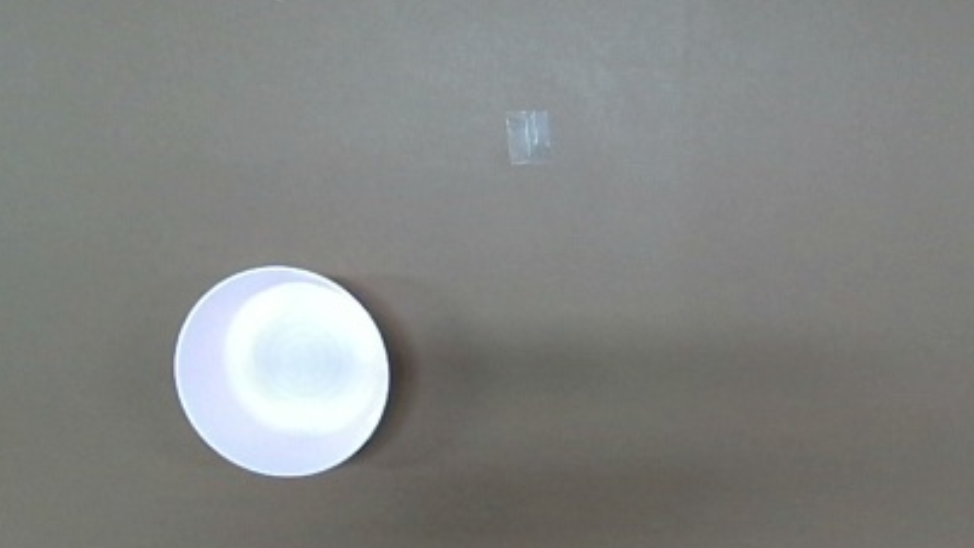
I'm about to grab the white bowl located at [283, 372]. How wide is it in centimetres? A rough figure will do. -> 12 centimeters
Find the distance between the white bowl located at [283, 372] and the camera. Answer in centimetres. A rough figure will do. -> 57 centimeters
